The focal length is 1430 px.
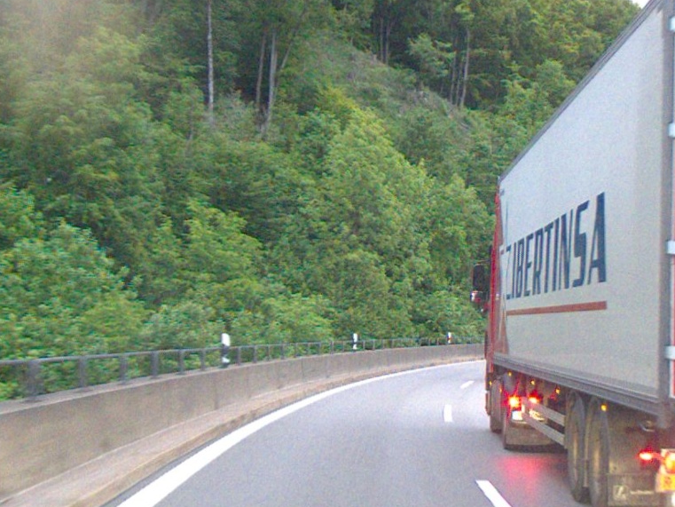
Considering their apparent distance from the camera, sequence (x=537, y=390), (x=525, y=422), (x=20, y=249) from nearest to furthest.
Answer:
(x=537, y=390), (x=525, y=422), (x=20, y=249)

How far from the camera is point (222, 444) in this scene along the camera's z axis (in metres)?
20.1

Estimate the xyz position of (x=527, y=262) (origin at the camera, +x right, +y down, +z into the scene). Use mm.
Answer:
(2436, 107, 18383)

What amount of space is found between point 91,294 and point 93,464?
192ft

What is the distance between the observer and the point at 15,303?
74.2 m

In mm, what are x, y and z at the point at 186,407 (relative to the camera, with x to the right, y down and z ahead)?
(-2416, 2364, 22871)

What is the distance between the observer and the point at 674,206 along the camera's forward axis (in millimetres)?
9525

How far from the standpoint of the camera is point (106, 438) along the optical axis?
16573mm

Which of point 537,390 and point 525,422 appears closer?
point 537,390

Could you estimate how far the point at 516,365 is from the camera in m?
19.5

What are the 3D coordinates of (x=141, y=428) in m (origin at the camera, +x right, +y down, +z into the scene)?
(-2.58, 2.19, 18.78)

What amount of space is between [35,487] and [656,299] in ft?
21.0

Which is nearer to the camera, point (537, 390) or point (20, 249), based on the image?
point (537, 390)

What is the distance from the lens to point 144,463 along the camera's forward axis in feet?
50.4

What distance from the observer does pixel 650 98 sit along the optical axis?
413 inches

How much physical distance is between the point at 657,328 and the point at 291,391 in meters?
27.2

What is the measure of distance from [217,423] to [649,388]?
12863 mm

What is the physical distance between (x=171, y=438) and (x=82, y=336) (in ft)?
174

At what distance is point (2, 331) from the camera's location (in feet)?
224

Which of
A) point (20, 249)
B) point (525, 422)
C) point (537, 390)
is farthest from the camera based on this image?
point (20, 249)

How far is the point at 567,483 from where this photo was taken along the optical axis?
15.9m

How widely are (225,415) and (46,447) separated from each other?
38.3 ft
